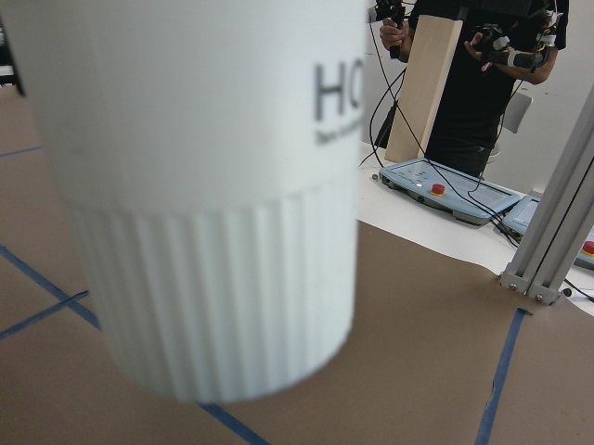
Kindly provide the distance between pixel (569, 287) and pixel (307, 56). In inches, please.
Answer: 33.7 in.
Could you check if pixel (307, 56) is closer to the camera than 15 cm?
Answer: Yes.
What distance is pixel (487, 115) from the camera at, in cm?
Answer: 143.4 cm.
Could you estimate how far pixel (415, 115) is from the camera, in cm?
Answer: 118.3 cm.
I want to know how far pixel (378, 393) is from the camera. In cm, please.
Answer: 39.9 cm.
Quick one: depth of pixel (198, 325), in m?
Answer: 0.111 m.
